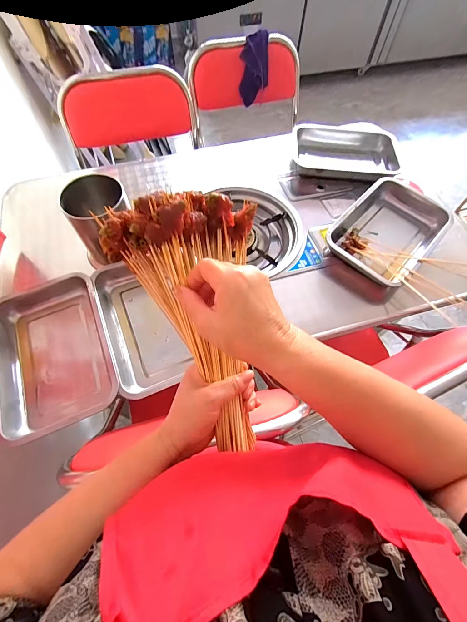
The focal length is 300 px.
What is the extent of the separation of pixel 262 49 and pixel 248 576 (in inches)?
52.04

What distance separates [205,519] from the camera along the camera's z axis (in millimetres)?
206

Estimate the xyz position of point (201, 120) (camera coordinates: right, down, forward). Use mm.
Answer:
(-213, -1266, 1962)

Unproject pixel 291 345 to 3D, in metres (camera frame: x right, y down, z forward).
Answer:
(0.050, 0.030, 0.257)

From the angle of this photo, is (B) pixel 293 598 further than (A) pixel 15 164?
No

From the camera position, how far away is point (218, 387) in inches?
12.36

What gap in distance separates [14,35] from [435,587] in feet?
5.58

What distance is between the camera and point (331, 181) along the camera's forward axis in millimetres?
878

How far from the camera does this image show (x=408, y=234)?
830mm

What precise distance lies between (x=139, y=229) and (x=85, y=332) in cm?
44.6

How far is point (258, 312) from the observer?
245mm

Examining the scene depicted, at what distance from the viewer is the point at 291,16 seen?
1.86 metres

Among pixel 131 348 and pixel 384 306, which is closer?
pixel 131 348

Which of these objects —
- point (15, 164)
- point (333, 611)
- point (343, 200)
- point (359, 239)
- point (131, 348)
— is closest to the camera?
point (333, 611)

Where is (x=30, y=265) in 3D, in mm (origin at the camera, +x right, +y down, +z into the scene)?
(-525, -118, 762)

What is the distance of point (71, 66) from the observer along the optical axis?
140.9cm

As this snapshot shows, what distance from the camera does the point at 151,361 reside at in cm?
62.8

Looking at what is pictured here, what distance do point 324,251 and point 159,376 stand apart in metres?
0.51

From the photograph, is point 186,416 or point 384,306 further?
point 384,306

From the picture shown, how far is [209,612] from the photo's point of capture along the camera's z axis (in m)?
0.15

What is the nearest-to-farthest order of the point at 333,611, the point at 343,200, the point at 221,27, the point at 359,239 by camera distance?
the point at 333,611 → the point at 359,239 → the point at 343,200 → the point at 221,27

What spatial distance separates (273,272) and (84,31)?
1298 mm

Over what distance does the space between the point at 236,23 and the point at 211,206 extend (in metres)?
2.25
